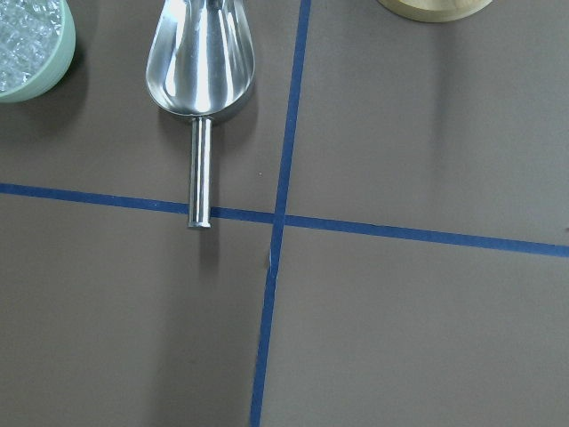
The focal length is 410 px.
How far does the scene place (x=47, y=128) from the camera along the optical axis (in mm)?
407

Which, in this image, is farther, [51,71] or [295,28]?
[295,28]

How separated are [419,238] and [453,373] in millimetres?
121

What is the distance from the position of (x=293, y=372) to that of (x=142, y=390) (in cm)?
13.9

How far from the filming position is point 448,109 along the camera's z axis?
0.388m

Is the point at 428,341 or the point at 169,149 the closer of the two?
the point at 428,341

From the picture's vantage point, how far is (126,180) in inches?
15.63

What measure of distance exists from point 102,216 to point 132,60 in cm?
15.8

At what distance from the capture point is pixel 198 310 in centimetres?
38.0

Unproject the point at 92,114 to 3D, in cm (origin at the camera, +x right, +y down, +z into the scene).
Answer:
(-19.1, -9.7, 40.6)

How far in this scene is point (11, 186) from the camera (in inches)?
15.84

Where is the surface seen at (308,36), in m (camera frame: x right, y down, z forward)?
(0.022, -0.172, 0.403)

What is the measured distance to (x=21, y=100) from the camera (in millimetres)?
378

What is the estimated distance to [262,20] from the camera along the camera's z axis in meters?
0.407

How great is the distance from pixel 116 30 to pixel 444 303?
0.413 meters

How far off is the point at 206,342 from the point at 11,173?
0.255 meters

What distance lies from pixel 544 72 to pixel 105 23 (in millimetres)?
432

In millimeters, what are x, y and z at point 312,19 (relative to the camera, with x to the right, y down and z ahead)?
(26, -190, 404)

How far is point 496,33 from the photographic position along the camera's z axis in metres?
0.393

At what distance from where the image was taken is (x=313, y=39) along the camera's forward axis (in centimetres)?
40.2

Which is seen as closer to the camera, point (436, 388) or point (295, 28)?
point (436, 388)
